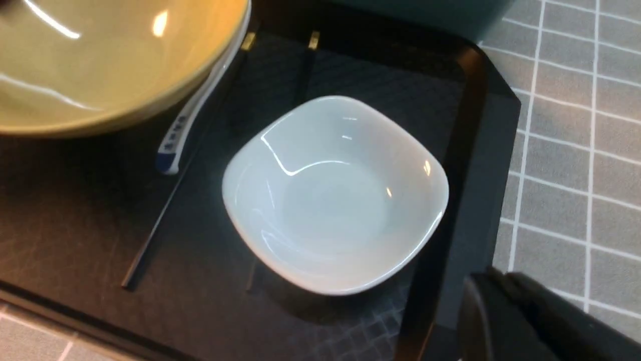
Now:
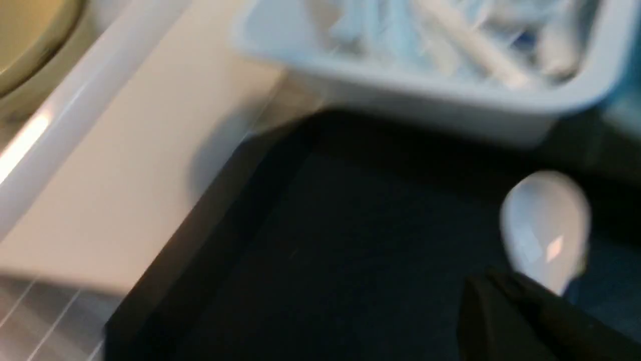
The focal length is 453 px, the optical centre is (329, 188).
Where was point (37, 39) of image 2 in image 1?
out of view
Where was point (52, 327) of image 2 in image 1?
out of view
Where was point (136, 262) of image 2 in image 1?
out of view
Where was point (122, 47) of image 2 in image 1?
out of view
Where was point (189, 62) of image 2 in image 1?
out of view
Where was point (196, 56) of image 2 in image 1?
out of view
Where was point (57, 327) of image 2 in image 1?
out of view
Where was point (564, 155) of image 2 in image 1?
out of view
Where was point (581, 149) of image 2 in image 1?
out of view
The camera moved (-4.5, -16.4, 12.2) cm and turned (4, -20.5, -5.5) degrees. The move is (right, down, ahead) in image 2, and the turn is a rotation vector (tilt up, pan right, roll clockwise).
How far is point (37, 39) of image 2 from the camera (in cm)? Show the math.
Match in image 1: out of view, so can't triangulate
Depth ≈ 36.1 cm
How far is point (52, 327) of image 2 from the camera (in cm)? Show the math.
Match in image 1: out of view, so can't triangulate
Depth ≈ 31.8 cm
